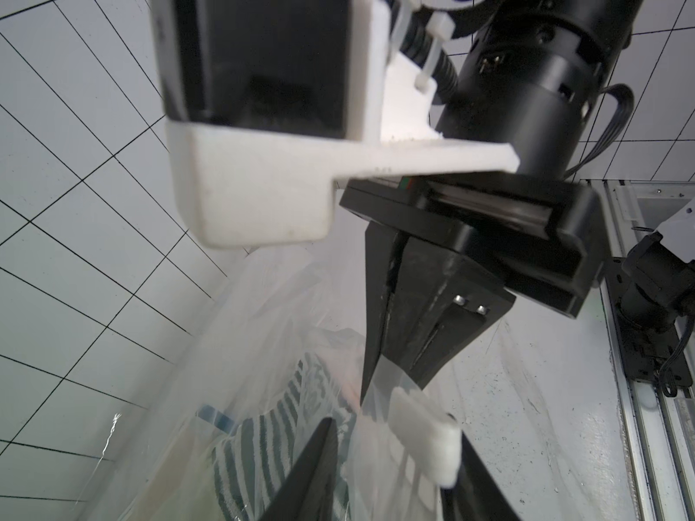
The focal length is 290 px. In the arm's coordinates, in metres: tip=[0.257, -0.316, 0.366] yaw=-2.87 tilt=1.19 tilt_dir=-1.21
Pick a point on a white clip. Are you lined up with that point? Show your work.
White clip: pixel (425, 440)
Where the gripper would land, going straight down: (431, 502)
Error right in the image ≈ 0.017 m, ignoring height (the point only appears left of the landing spot because of the viewpoint)
Error up in the image ≈ -0.008 m, ignoring height (the point only appears above the landing spot because of the viewpoint)
Image right, in the arm's axes = (cos(yaw), sin(yaw)) = (cos(-2.87), sin(-2.87)) = (-0.963, -0.268)
Image up, in the arm's axes = (-sin(yaw), cos(yaw)) = (0.268, -0.963)
Move = error right · image right + error up · image up = 0.017 · (-0.963, -0.268) + (-0.008) · (0.268, -0.963) = (-0.019, 0.003) m
Target = tip + move = (0.257, -0.316) + (-0.019, 0.003) = (0.238, -0.313) m
Distance to move = √((-0.019)² + 0.003²) = 0.019 m
Lined up (within 0.02 m)? 0.019 < 0.02, so yes
